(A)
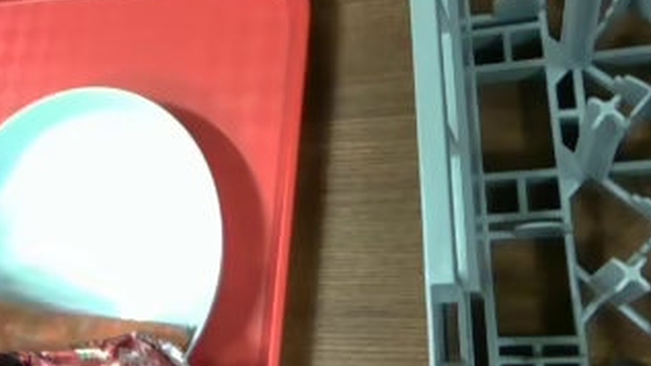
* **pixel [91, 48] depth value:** 0.403 metres
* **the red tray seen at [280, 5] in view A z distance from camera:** 0.371 metres
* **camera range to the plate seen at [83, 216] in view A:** 0.375 metres
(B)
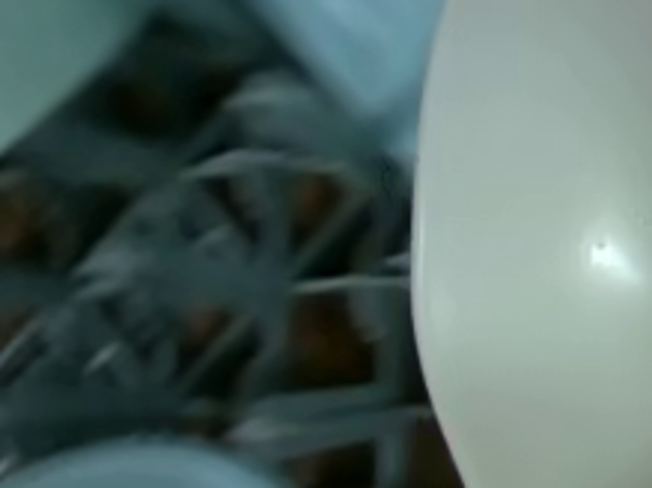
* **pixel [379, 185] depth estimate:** 0.293 metres
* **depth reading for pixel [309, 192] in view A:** 0.343 metres
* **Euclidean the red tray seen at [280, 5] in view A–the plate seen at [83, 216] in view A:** 0.163 metres
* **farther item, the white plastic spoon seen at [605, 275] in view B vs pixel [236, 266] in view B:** pixel [236, 266] in view B
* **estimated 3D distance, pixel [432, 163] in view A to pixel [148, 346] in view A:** 0.178 metres
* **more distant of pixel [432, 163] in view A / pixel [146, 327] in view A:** pixel [146, 327] in view A
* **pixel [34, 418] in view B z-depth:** 0.338 metres
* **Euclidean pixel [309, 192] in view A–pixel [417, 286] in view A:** 0.073 metres
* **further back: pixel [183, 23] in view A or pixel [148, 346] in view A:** pixel [183, 23] in view A
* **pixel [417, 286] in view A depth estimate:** 0.317 metres
